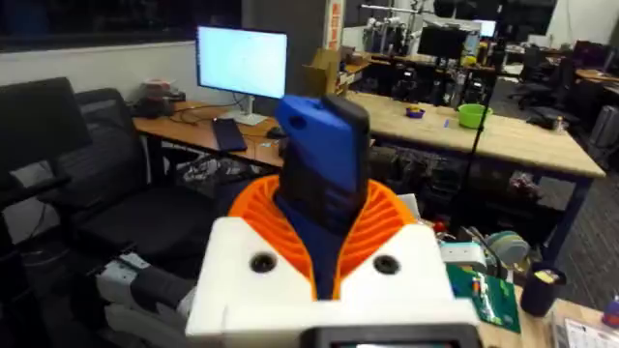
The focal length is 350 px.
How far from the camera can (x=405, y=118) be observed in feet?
8.279

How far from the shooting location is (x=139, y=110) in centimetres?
208.6

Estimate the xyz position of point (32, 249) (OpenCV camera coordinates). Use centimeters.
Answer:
(-168.5, 48.7, 211.5)

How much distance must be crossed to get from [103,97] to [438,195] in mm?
2239

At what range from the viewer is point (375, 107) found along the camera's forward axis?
106.18 inches

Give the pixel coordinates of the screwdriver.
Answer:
[324,169]

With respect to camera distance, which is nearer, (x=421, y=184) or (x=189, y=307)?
(x=189, y=307)

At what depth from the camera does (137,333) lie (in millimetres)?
560

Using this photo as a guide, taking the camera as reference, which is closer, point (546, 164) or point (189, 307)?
point (189, 307)

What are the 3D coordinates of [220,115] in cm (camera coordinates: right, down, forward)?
(-57.9, -33.0, 218.8)

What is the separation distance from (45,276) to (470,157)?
2491 mm

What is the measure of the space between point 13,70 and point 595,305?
3.343m

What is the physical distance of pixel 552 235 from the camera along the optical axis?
2012 millimetres

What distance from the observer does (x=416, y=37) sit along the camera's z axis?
5.355 meters

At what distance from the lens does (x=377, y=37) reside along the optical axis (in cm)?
502.4

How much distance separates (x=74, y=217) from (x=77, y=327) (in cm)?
54.5

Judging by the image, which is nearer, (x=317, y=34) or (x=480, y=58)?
(x=317, y=34)

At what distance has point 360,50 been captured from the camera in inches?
203.75
